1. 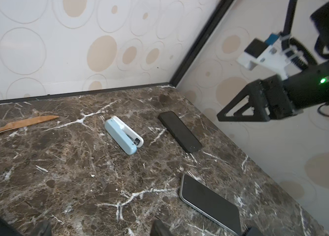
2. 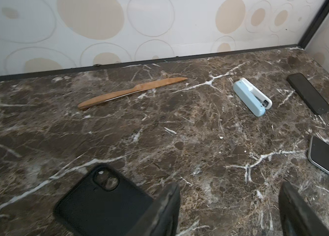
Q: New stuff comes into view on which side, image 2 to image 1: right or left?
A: right
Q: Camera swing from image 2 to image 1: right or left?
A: right
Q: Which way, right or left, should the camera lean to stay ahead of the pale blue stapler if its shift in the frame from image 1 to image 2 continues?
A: right
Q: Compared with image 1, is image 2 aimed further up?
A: no
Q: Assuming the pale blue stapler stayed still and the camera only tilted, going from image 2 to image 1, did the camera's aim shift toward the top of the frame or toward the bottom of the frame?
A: toward the top of the frame
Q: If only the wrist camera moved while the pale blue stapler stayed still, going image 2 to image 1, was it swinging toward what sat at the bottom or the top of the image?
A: the top
